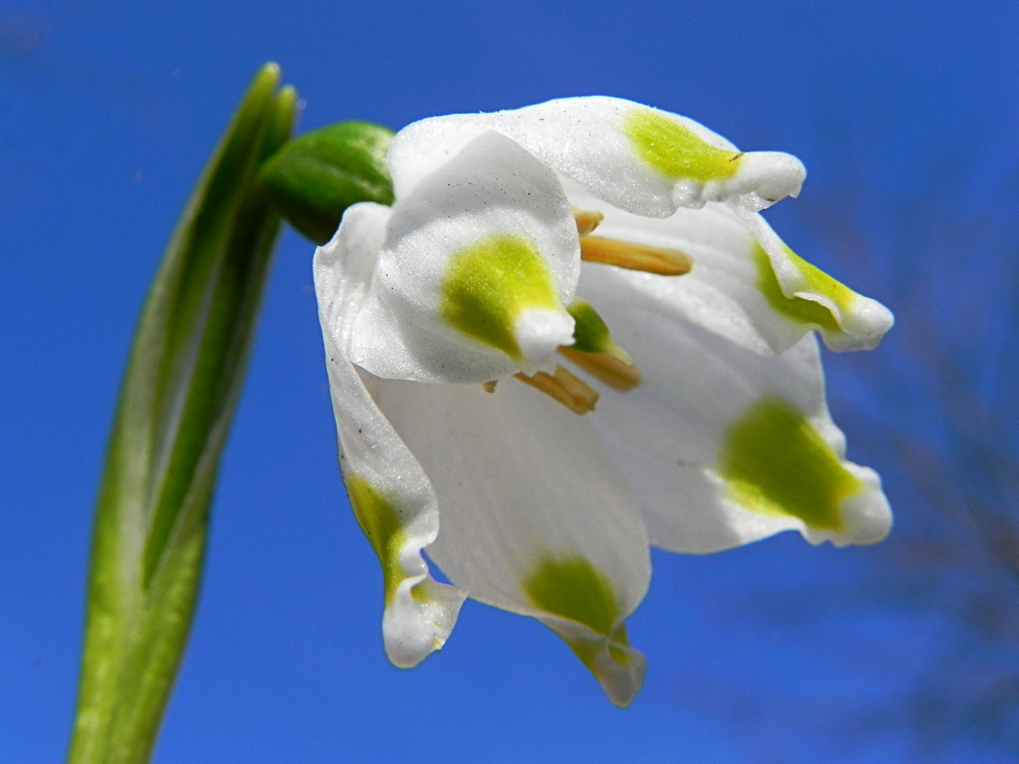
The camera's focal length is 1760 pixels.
The white flower bell measures 27 mm across.
The object referred to as the outer petal at (380,455) is roughly 18 mm long.
A straight line from the white flower bell at (596,317) to the outer petal at (380,455) would be 14 mm long.
